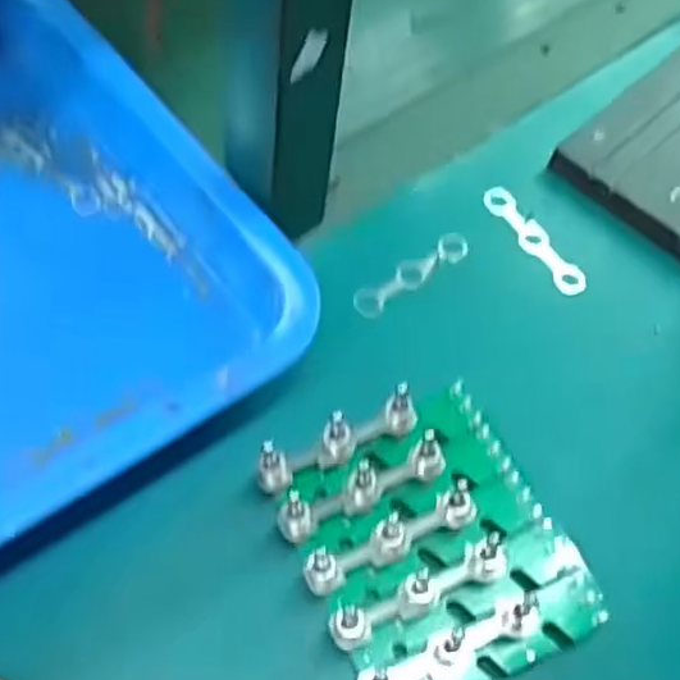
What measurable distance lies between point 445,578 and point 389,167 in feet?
0.836

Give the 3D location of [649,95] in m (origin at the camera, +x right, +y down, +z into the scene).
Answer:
(0.195, -0.154, 0.553)

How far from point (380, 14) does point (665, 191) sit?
0.758ft

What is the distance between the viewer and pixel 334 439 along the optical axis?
1.279 ft

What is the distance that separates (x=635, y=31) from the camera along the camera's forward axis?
0.613 m

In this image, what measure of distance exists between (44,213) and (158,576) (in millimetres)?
216

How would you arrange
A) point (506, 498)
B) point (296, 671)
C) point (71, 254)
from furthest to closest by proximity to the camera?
point (71, 254), point (506, 498), point (296, 671)

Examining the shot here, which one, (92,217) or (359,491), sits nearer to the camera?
(359,491)

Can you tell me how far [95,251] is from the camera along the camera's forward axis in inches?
17.79

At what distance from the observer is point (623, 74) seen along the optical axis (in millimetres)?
569

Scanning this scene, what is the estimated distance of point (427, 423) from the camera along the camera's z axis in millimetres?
408

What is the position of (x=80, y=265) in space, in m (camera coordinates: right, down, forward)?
(-0.137, -0.039, 0.445)

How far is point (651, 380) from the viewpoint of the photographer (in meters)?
0.465

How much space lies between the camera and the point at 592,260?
0.488 meters

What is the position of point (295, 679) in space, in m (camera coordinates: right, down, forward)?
(-0.019, 0.141, 0.347)

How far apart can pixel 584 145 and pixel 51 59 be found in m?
0.321

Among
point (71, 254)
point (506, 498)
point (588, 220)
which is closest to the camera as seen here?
point (506, 498)

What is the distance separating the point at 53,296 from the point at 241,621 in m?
0.194

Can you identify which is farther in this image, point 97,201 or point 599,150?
point 599,150

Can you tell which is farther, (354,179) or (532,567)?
(354,179)

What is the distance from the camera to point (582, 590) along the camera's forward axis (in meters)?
0.366

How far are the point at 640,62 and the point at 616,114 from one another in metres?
0.064

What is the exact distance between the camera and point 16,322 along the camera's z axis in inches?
16.61
